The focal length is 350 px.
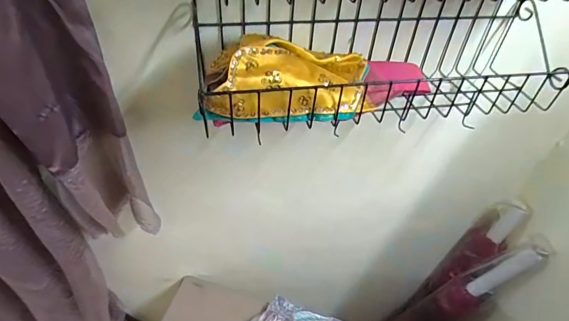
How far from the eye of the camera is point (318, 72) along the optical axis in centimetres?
35.7

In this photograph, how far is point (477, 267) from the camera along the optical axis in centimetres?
79.5

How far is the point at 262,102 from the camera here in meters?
0.34

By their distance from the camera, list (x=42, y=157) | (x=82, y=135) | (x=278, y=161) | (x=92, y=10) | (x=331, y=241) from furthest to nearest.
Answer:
(x=331, y=241) → (x=278, y=161) → (x=82, y=135) → (x=42, y=157) → (x=92, y=10)

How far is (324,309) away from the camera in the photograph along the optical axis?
0.84 meters

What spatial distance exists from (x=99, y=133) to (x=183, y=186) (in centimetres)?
16.3

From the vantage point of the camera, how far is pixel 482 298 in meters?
0.78

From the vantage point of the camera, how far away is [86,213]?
0.45m

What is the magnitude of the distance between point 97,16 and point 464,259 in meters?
0.86

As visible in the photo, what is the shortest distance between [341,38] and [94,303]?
603mm

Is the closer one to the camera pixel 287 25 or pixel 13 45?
pixel 13 45

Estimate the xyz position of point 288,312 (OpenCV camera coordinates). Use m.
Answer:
(0.008, 0.284, 0.660)

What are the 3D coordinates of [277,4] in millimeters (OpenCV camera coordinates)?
(-7, -170, 385)

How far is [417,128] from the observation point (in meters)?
0.55

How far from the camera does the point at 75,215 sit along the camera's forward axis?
17.64 inches

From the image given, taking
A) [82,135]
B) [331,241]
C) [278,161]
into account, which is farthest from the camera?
[331,241]

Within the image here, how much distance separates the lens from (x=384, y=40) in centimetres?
43.8

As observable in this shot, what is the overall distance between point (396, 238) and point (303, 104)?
547mm

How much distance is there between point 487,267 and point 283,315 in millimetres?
470

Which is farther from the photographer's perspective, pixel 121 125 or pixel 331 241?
pixel 331 241

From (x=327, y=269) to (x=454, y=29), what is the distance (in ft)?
1.88

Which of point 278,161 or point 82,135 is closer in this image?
point 82,135

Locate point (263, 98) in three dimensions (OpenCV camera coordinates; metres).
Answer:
(-0.020, -0.059, 0.336)
